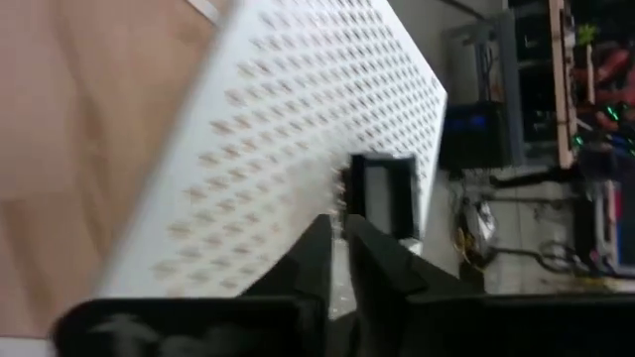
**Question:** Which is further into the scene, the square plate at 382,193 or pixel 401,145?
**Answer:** Pixel 401,145 is the farther one.

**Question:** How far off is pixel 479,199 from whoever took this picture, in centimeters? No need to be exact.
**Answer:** The camera is 328 centimeters from pixel 479,199.

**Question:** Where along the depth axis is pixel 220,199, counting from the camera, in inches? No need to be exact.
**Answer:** I'd estimate 6 inches.

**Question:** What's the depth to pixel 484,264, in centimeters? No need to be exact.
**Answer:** Close to 315 centimeters.

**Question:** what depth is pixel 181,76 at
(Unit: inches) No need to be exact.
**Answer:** I'd estimate 11 inches.

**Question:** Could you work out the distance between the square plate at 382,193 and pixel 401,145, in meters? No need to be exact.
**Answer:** About 0.08 meters apart.

